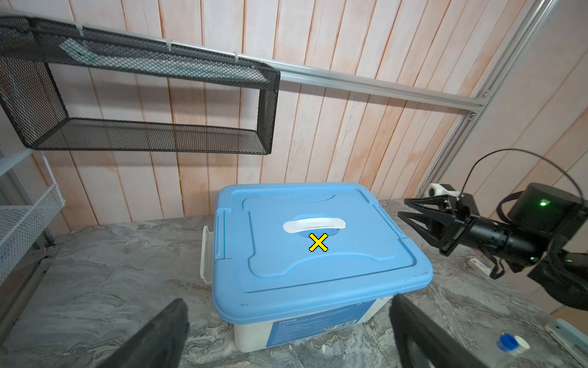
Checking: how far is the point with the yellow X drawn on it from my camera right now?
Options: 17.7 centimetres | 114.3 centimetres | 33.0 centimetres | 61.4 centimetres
33.0 centimetres

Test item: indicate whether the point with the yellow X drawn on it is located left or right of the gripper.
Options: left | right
right

